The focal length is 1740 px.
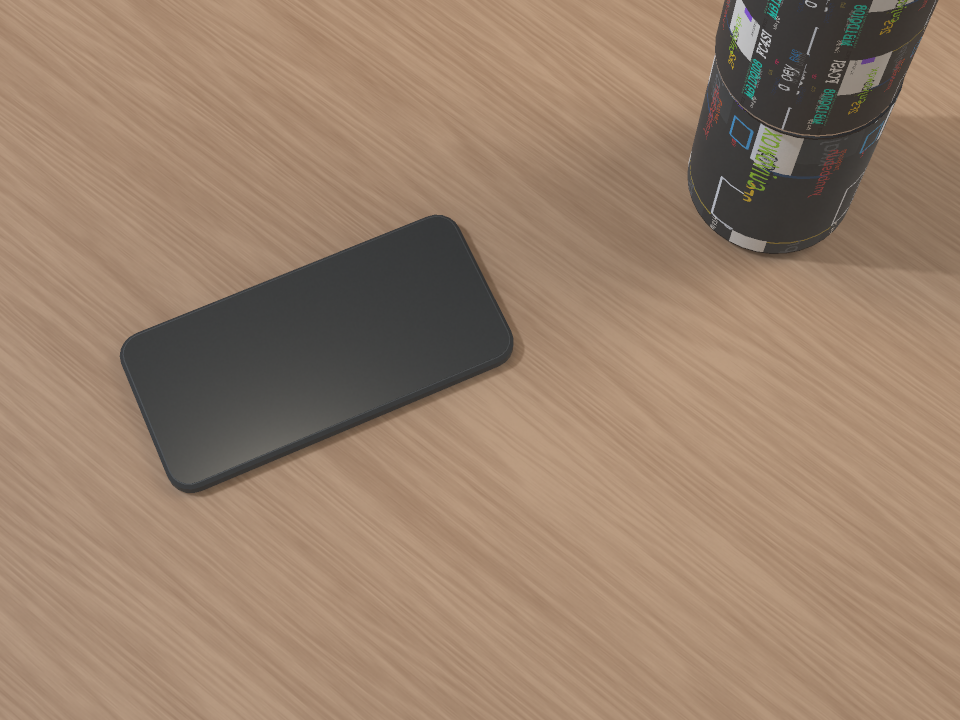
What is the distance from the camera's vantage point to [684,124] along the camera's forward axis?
79.6cm

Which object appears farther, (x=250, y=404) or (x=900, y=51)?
(x=250, y=404)

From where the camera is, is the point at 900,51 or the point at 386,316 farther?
the point at 386,316

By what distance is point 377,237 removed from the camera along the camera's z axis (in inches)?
30.10

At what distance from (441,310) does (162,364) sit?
12.1 centimetres

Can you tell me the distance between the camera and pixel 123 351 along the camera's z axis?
74.2cm

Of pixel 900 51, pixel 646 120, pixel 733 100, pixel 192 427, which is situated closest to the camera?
pixel 900 51

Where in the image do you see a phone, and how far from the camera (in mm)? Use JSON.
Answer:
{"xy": [314, 352], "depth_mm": 743}

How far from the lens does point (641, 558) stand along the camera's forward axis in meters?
0.72

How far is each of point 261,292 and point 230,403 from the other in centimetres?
5.2

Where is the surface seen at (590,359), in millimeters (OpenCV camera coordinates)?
(48, 0, 752)

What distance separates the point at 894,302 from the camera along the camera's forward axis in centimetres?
76.3

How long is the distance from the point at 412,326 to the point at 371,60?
14.0 cm

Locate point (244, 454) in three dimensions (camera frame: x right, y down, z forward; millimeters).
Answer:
(-98, 39, 725)

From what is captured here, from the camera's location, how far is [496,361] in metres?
0.74

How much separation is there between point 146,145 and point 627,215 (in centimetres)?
22.0

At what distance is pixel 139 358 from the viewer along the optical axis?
741mm

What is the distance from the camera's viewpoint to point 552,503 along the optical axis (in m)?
0.73
